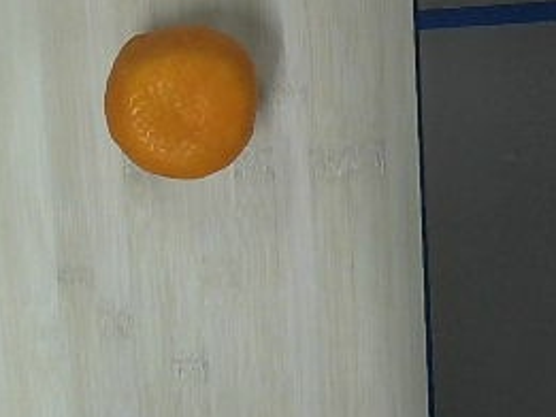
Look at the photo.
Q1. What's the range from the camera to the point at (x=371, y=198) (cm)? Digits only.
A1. 50.2

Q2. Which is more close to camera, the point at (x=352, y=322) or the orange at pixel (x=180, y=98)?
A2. orange at pixel (x=180, y=98)

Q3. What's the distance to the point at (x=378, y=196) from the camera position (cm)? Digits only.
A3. 50.1

